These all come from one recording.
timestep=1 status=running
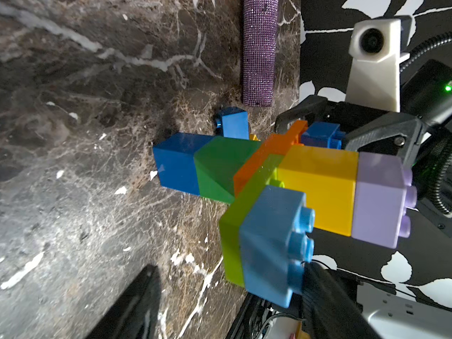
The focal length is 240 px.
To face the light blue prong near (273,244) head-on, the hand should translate 1.7 cm right and 1.5 cm up.
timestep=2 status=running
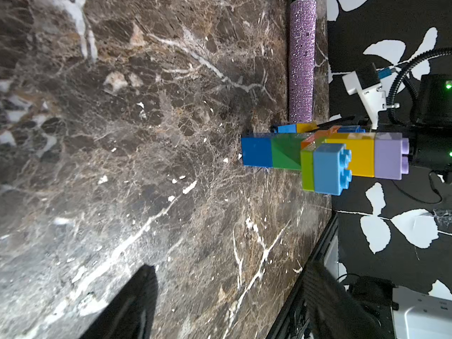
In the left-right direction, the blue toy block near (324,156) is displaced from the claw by 7.5 cm right.
